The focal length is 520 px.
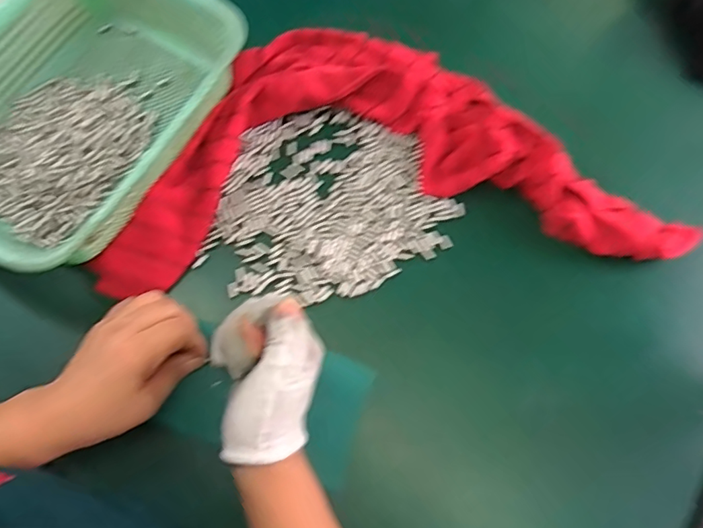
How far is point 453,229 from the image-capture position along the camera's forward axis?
49.8 centimetres

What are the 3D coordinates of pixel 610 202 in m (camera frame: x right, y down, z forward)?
(0.240, -0.058, 0.483)

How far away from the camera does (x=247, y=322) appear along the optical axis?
1.174 feet

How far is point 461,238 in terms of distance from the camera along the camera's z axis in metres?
0.497

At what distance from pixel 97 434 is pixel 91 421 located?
0.012m

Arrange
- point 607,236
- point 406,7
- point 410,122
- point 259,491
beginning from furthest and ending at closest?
point 406,7
point 410,122
point 607,236
point 259,491

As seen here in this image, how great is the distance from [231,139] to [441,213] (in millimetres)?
213

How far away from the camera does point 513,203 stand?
1.689 feet

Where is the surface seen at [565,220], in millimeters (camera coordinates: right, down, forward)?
(194, -40, 474)

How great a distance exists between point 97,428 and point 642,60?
67.1 cm

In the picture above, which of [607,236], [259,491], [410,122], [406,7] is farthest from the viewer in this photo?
[406,7]

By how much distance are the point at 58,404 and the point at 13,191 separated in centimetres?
21.5

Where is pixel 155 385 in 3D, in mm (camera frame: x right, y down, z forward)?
(-151, 93, 403)

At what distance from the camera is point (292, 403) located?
0.334 meters

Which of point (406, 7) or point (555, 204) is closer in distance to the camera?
point (555, 204)

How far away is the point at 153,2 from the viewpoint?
511 mm

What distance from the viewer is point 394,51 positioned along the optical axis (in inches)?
20.89

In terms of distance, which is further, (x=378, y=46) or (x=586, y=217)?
(x=378, y=46)

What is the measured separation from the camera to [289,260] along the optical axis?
0.480 m

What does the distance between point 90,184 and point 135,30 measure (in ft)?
0.608

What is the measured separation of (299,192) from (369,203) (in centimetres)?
6.9

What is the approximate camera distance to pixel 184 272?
47.2 centimetres

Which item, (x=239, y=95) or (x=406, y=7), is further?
(x=406, y=7)
